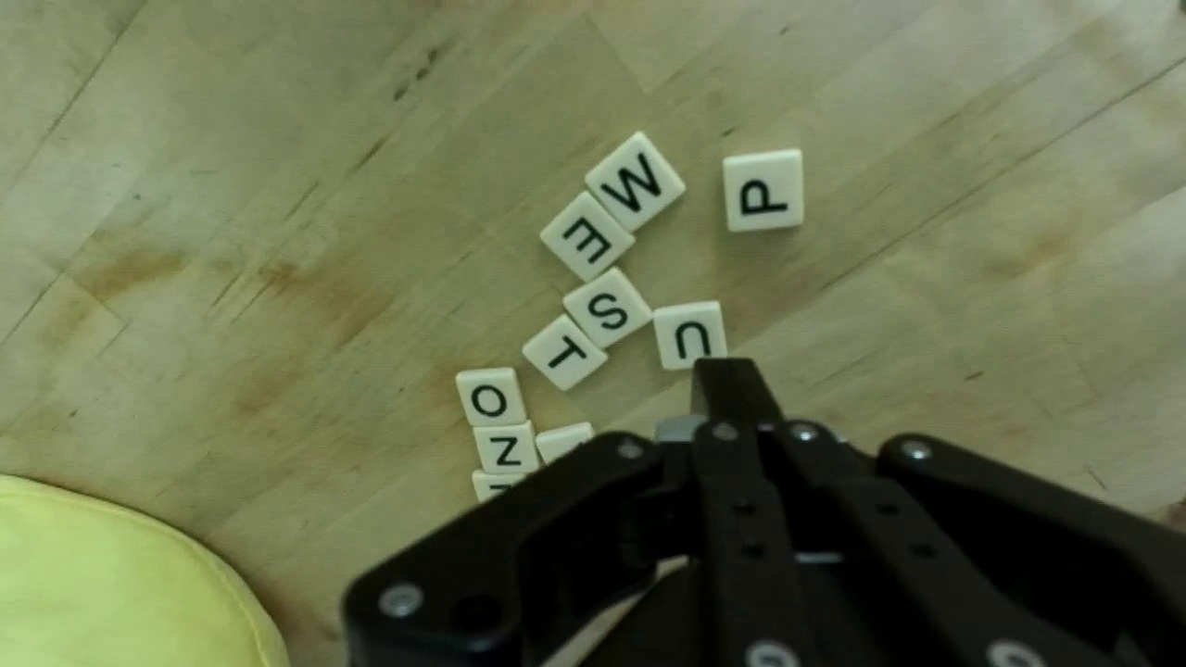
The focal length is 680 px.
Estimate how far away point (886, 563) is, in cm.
8.6
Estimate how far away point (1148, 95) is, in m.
0.151
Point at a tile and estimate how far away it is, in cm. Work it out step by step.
Position in the image: (636, 183)
Endpoints: (605, 207), (664, 159)
Size in the image = √((664 − 605)² + (207 − 159)²) = 76 px
Actual size ≈ 1.9 cm
Depth = focal length × actual size ÷ size in the image = 680 × 1.9 ÷ 76 = 17.0 cm
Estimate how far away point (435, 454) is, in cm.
22.8
